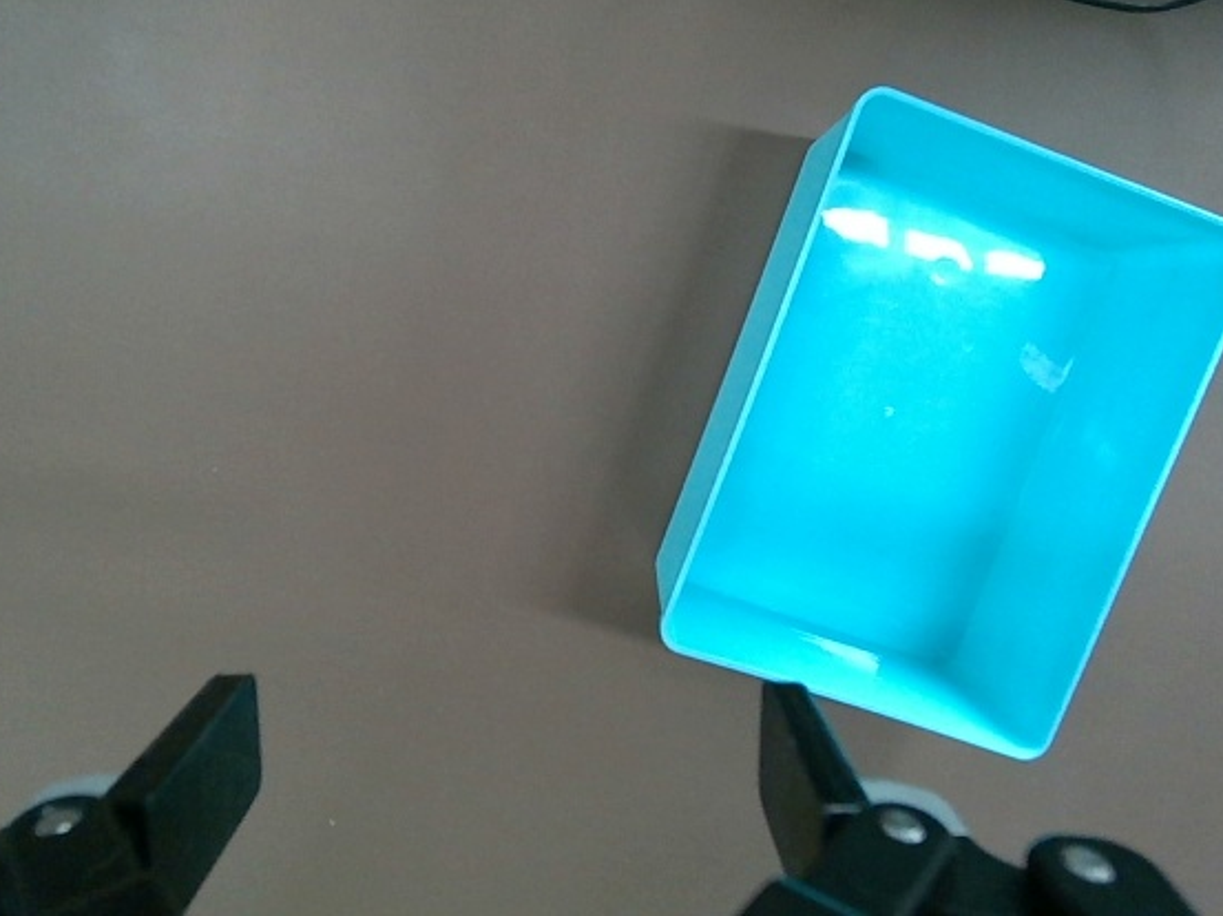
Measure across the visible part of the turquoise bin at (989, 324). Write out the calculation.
Physical size ≈ 31.8 cm
Edges: (840, 700), (1055, 152)
Apparent size = √((1055 - 840)² + (700 - 152)²) = 589 px
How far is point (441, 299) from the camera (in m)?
0.538
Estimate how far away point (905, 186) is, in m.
0.541
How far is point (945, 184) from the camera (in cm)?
53.1
